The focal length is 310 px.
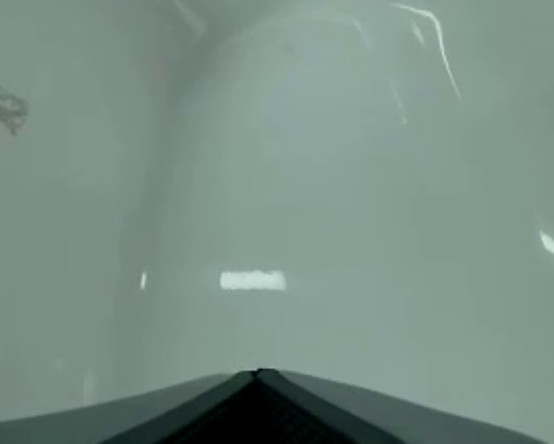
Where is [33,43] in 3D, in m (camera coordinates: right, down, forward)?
(-0.285, -0.213, 0.272)

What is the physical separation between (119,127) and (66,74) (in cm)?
9.5

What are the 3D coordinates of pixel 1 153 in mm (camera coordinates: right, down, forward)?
(-266, -67, 230)

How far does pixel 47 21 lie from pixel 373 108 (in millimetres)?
421

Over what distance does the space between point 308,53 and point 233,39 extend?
0.198 meters

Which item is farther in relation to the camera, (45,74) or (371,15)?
(371,15)

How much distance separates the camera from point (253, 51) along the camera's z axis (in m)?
0.508

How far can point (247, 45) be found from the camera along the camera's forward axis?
0.525 m

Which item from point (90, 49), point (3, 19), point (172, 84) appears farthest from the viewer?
point (172, 84)

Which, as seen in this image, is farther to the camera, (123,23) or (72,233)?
(123,23)

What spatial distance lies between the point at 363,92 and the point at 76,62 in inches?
14.39

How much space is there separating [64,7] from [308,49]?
365 millimetres

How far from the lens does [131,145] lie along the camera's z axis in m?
0.376

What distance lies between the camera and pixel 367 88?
0.350 meters

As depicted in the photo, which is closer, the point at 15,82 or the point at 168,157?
the point at 15,82

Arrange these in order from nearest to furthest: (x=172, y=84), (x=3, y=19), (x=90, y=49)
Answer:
(x=3, y=19) → (x=90, y=49) → (x=172, y=84)

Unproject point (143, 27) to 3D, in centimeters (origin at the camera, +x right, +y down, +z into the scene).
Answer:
(-22.3, -33.2, 44.4)

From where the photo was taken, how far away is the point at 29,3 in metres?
0.268

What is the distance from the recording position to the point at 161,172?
1.309 ft

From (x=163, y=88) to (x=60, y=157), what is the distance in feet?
0.756

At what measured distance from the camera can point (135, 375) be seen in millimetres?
289

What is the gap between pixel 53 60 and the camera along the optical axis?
0.295 metres

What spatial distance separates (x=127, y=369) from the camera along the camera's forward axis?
11.43 inches
